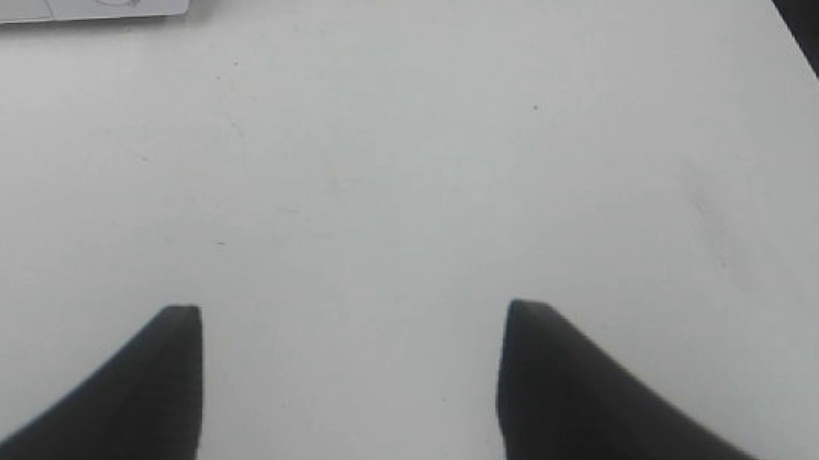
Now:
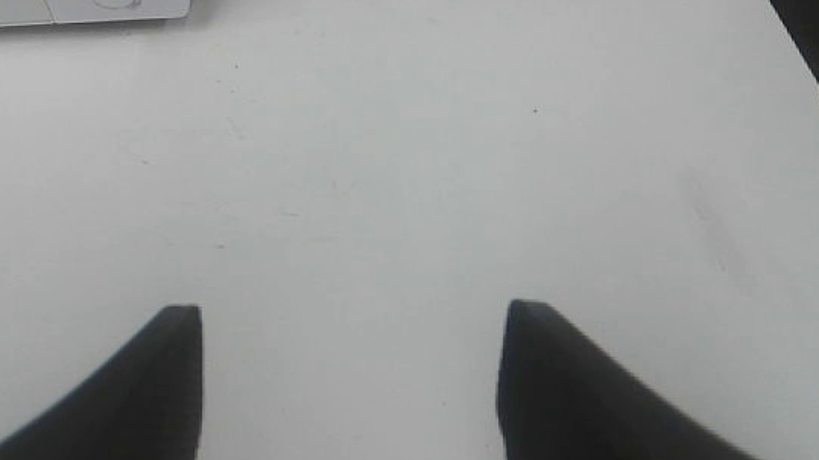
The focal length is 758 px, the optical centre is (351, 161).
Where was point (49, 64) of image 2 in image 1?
[49, 61]
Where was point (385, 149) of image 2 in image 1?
[385, 147]
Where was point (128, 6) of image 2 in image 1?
[128, 3]
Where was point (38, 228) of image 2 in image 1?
[38, 226]
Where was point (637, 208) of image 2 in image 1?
[637, 207]
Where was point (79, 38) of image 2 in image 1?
[79, 36]
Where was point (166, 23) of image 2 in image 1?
[166, 20]
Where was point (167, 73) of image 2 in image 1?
[167, 71]
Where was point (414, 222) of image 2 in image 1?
[414, 220]
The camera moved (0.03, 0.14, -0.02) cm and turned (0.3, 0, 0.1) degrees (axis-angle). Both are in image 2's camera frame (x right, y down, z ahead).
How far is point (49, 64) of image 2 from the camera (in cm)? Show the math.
Same point in image 1: (49, 61)
Lens distortion: small
Corrected for the turn = (49, 61) rotated by (-0.3, 0, -0.1) degrees = (49, 66)
Parallax in y = 66 − 64 = 2 px, too small to triangulate
Depth ≈ 52.7 cm
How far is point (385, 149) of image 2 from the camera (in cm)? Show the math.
Same point in image 1: (385, 147)
Lens distortion: small
Corrected for the turn = (385, 147) rotated by (-0.3, 0, -0.1) degrees = (385, 151)
Parallax in y = 151 − 149 = 2 px, too small to triangulate
Depth ≈ 46.3 cm
